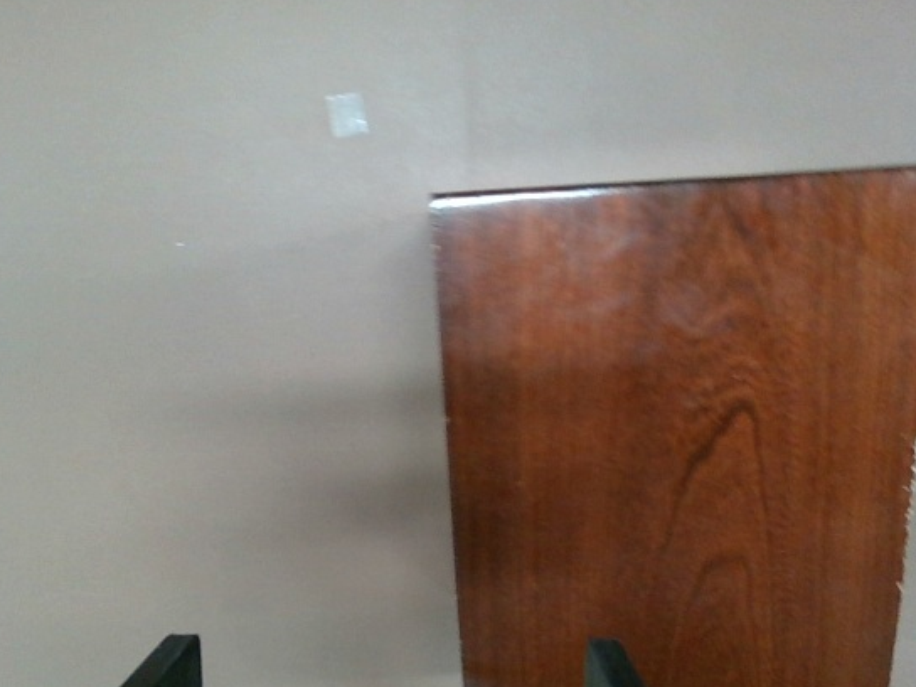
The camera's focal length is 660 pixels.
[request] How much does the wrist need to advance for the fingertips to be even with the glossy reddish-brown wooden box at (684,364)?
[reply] 182 mm
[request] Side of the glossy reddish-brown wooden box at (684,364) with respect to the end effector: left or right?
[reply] right
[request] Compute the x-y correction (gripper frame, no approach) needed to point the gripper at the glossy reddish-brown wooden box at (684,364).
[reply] right 139 mm, up 68 mm
